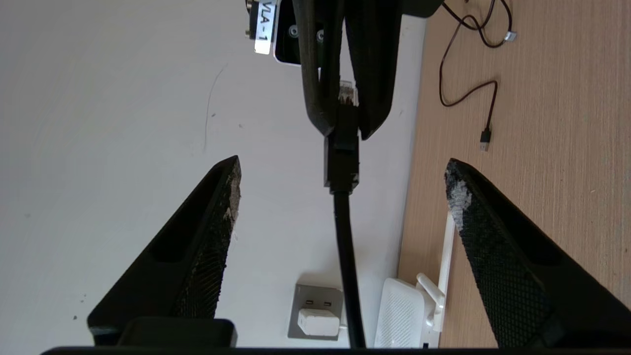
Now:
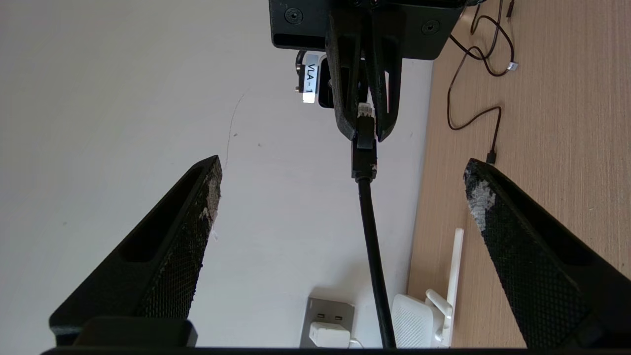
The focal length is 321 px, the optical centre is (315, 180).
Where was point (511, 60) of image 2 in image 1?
[509, 29]
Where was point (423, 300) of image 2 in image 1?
[414, 284]
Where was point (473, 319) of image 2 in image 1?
[465, 304]
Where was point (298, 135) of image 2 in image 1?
[282, 114]
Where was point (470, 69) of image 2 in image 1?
[464, 40]
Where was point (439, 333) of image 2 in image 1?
[431, 318]
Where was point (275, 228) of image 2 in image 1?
[260, 214]
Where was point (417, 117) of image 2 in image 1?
[407, 93]
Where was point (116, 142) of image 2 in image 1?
[83, 125]
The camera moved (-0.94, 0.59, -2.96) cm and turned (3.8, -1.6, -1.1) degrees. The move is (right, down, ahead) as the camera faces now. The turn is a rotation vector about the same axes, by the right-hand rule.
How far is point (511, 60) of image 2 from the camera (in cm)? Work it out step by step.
In image 1: (509, 29)
Lens distortion: small
Without the rotation = (509, 29) rotated by (-3.8, 1.6, 1.1) degrees = (518, 56)
Parallax in x = 518 − 511 = 7 px, too small to triangulate
Depth ≈ 45.7 cm
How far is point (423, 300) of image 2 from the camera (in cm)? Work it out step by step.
In image 1: (414, 284)
Lens distortion: small
Without the rotation = (414, 284) rotated by (-3.8, 1.6, 1.1) degrees = (424, 311)
Parallax in y = 311 − 300 = 11 px
Pixels from centre = 311 − 180 = 131 px
Depth = (focal length × move down − pixels from centre × move ahead) / parallax = (321 × 0.59 − 131 × (-2.96)) / 11 = (189.39 − (-387.76)) / 11 = 577.15 / 11 = 52.5 cm
